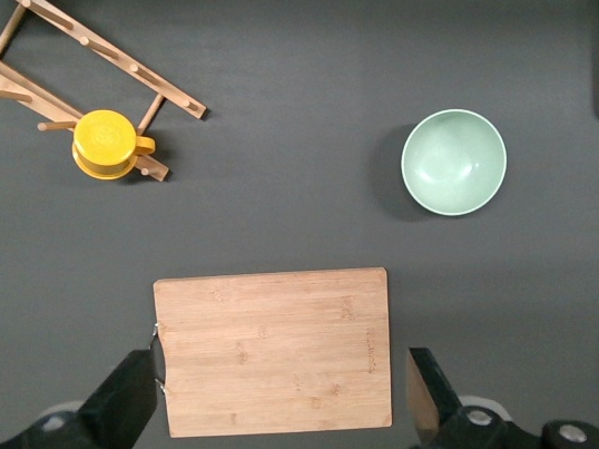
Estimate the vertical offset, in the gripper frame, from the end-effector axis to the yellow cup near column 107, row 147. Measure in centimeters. up 10.8
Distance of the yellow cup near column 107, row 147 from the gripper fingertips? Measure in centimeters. 42.4
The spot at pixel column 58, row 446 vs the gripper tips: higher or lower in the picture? lower
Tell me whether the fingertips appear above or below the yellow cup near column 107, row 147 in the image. below
